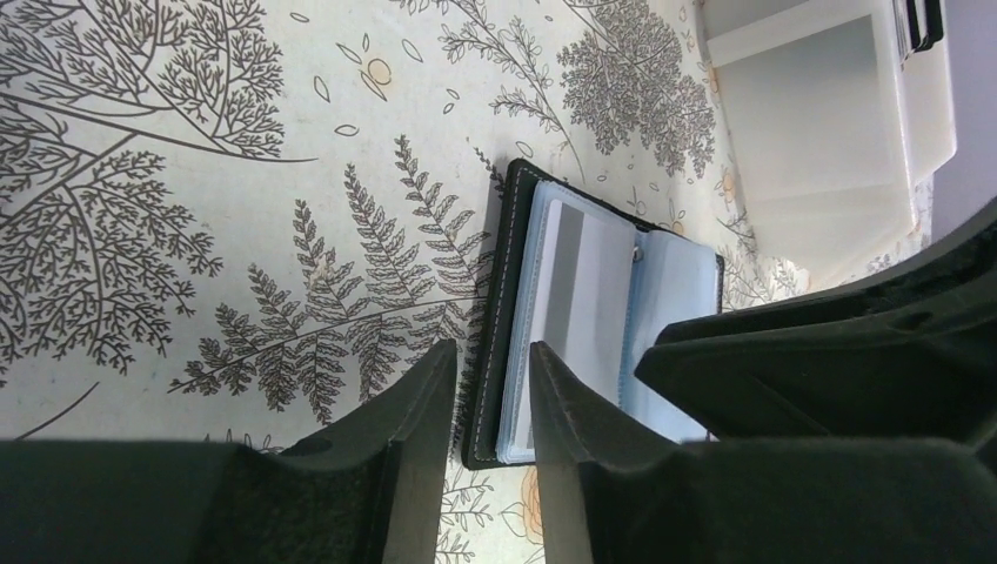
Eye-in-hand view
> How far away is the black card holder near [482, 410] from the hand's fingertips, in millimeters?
25 millimeters
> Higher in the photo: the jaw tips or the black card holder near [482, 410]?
the jaw tips
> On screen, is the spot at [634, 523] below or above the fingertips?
below
